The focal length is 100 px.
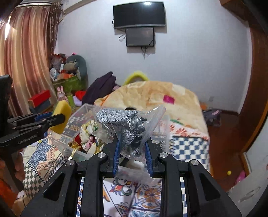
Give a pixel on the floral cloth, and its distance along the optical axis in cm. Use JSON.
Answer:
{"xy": [88, 132], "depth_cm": 21.0}

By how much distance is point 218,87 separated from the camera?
4.003 ft

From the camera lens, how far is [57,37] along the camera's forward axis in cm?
132.8

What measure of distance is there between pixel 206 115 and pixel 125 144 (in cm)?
140.5

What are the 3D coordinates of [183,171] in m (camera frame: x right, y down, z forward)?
(0.040, 0.046, 0.061)

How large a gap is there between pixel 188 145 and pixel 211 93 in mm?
1637

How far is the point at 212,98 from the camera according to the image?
135.9 cm

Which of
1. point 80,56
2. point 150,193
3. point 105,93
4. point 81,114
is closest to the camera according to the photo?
point 150,193

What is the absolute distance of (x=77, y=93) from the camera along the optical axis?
43.64 inches

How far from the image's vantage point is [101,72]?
5.272 feet

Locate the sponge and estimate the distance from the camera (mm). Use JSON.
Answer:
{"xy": [63, 107], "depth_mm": 173}

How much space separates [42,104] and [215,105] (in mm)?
2557

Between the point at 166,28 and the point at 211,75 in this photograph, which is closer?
the point at 166,28

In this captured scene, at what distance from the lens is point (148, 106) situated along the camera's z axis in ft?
2.14

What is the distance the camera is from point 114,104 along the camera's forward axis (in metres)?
0.71

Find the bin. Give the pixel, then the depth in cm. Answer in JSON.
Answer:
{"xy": [78, 110], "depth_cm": 27.9}

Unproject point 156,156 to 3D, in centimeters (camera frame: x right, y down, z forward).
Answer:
(2.2, 3.8, 7.8)

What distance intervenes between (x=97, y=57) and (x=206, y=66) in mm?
1707

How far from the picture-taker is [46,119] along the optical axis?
0.13 m

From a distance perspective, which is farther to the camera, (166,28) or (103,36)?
(103,36)
